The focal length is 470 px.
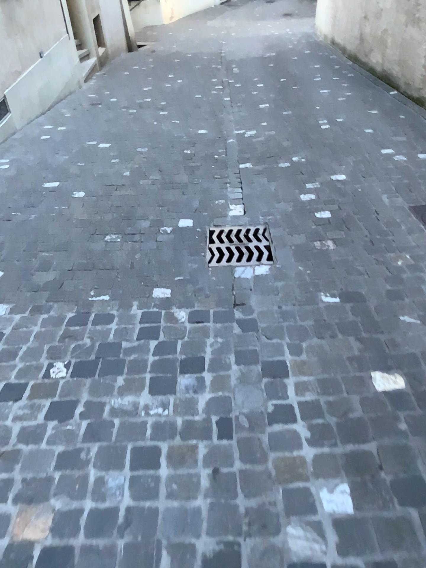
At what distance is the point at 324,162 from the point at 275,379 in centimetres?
253

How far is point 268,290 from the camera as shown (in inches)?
89.4

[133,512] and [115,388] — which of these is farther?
[115,388]

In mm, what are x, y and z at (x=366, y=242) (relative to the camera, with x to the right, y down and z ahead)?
(853, -200, 2607)

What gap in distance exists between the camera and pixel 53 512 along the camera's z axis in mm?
1321

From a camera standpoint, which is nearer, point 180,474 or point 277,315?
point 180,474

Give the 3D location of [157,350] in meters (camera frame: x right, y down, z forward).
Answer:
(-0.22, 0.30, 1.93)

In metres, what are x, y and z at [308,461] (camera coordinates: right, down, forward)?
(0.29, 0.56, 1.43)

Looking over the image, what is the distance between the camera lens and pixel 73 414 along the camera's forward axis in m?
1.63

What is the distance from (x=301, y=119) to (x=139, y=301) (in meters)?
3.50

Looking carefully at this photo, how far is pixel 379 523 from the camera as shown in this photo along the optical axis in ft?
4.09

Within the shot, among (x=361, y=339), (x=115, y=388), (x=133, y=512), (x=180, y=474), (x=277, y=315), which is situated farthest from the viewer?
(x=277, y=315)

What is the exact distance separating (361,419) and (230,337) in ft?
2.10

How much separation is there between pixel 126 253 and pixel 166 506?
63.2 inches

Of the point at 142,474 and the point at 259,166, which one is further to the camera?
the point at 259,166

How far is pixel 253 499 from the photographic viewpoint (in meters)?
1.34

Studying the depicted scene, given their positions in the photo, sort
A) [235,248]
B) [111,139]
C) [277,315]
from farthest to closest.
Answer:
[111,139], [235,248], [277,315]

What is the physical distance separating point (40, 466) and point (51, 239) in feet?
5.57

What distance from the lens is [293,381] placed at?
1739 mm

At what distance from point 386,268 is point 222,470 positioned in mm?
1394

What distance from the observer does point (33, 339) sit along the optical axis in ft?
6.64

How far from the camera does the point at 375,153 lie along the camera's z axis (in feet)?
12.8

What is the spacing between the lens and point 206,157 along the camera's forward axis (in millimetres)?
4168
